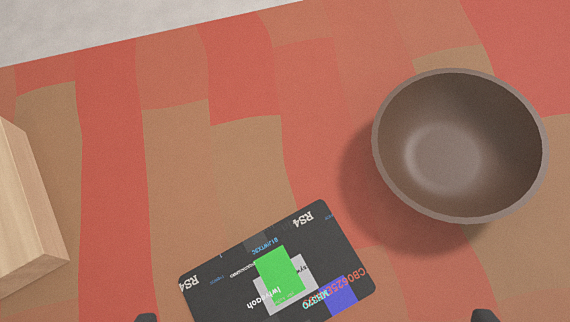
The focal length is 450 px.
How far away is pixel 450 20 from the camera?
266 millimetres

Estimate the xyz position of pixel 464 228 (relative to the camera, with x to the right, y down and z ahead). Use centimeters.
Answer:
(8.9, 3.4, 22.2)

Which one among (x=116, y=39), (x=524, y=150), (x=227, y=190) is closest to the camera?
(x=524, y=150)

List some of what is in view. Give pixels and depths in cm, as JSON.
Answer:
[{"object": "bowl", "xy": [460, 145], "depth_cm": 23.3}, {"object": "card", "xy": [281, 274], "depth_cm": 22.3}]

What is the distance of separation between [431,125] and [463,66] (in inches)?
1.73

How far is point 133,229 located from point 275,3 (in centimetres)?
110.6

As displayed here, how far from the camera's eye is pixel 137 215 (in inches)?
9.61

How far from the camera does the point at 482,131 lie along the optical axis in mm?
233

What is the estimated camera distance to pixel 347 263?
22.1 cm

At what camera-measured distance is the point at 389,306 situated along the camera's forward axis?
0.21 meters

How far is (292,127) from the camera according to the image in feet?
0.83

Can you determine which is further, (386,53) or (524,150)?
(386,53)

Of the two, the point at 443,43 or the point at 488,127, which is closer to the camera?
the point at 488,127

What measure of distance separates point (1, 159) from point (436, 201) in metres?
0.23

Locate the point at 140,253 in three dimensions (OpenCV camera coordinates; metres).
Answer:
(-0.077, 0.049, 0.236)

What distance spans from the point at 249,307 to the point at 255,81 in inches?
5.07

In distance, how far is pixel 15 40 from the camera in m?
1.30

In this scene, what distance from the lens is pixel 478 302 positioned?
0.685 ft
